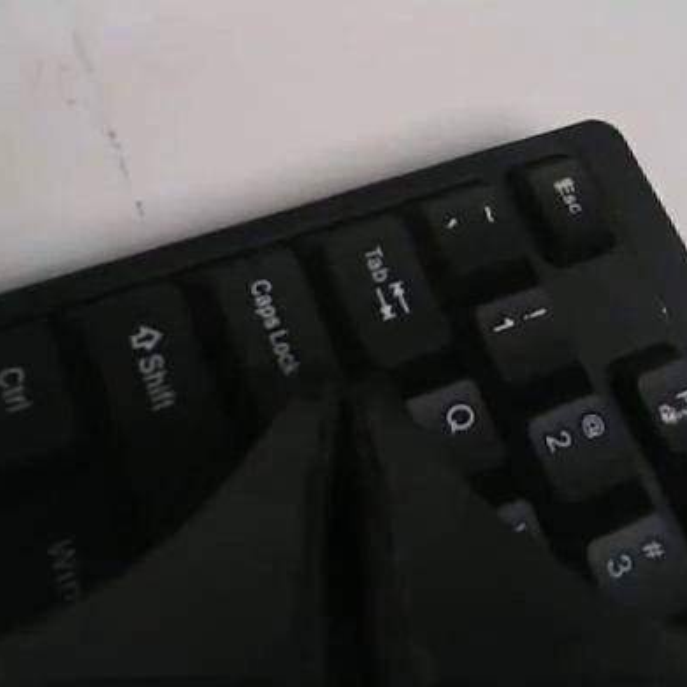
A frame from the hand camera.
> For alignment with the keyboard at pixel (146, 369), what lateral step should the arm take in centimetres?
left by 2.7
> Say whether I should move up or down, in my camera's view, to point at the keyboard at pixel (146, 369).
up
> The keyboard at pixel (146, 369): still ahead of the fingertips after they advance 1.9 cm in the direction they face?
No
